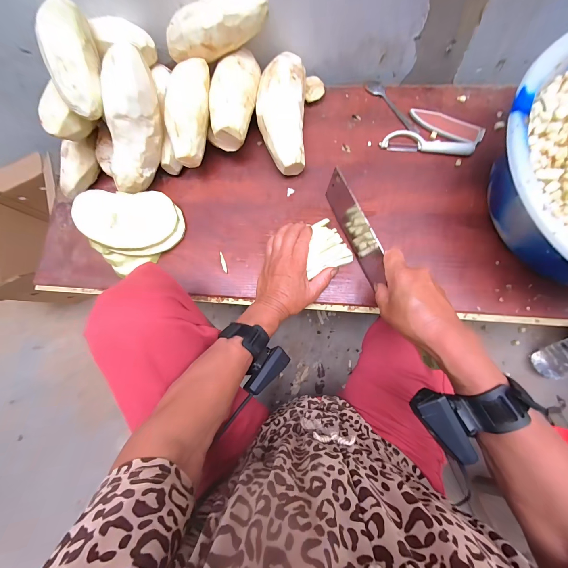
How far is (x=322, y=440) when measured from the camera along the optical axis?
29.2 centimetres

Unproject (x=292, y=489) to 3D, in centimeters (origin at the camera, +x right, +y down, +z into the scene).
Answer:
(0.7, 16.7, 21.3)

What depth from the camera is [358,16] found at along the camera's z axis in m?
0.403

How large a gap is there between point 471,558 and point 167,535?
0.210 m

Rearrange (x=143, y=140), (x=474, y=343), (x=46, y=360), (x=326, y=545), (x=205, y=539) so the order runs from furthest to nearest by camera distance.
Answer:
(x=46, y=360) > (x=143, y=140) > (x=474, y=343) > (x=205, y=539) > (x=326, y=545)

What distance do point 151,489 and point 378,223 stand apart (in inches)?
16.38

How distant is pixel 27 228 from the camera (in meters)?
0.642

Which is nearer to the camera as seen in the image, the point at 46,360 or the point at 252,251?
the point at 252,251

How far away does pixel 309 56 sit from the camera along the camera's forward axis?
453 millimetres

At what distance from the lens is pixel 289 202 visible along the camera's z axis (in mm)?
437

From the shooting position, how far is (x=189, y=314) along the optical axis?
0.313 metres

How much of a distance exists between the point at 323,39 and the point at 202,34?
0.200 meters

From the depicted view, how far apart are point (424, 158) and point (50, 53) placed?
1.755 ft

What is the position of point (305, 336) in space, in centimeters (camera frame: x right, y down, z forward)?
(5.4, 13.4, 66.5)

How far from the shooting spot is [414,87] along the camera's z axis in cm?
45.6

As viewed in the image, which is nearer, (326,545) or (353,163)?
(326,545)

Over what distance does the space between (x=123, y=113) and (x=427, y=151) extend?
45.8cm

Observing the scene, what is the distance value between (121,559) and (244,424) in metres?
0.209

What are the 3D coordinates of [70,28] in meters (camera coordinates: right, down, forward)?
(-0.270, -0.324, 0.332)

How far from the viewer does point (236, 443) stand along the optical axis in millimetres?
343

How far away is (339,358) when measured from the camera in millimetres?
648

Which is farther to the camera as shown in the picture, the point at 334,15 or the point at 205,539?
the point at 334,15

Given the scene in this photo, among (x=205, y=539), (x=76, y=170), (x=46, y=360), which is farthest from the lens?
(x=46, y=360)
